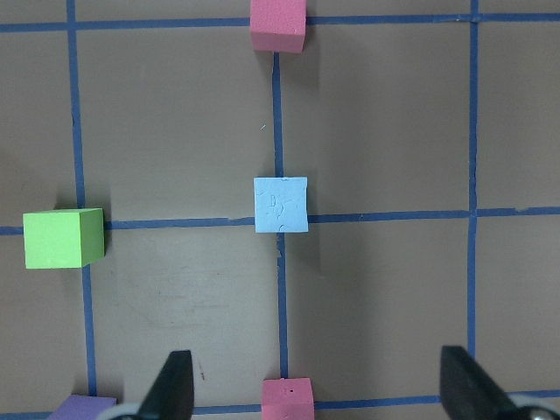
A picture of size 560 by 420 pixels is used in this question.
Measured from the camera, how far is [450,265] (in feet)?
1.668

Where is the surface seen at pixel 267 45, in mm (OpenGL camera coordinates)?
(-17, 189, -462)

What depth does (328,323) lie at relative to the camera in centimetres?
50.9

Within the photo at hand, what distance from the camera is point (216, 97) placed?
1.597 ft

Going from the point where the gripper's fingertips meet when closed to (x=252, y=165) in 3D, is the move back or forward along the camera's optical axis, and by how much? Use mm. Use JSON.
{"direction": "forward", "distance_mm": 333}

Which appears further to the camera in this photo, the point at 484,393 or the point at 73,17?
the point at 73,17

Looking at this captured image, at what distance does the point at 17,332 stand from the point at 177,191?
26.3 cm

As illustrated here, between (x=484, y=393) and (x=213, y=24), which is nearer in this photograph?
(x=484, y=393)

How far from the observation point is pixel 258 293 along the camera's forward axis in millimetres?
504

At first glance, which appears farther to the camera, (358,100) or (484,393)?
(358,100)

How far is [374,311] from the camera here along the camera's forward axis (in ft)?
1.671

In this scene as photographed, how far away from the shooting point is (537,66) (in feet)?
1.625

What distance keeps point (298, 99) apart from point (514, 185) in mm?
289

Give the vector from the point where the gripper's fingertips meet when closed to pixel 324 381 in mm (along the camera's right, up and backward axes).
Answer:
(41, -158, -353)

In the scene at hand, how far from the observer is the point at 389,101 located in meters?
0.493

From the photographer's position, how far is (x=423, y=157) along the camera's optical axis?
0.499 m

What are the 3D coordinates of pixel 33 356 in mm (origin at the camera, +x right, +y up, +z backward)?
(-307, -179, -500)

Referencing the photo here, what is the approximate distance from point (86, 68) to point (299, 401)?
46.6 centimetres

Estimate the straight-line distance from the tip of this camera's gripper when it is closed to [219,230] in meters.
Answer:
0.350

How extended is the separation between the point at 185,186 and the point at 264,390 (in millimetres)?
265

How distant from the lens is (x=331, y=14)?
484mm

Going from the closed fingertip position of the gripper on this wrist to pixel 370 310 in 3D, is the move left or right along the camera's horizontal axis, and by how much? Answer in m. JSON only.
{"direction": "right", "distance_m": 0.098}

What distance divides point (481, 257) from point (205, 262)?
1.132 feet

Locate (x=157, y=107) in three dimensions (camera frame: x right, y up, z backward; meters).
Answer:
(-0.150, 0.125, -0.485)

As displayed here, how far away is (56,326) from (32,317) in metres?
0.031
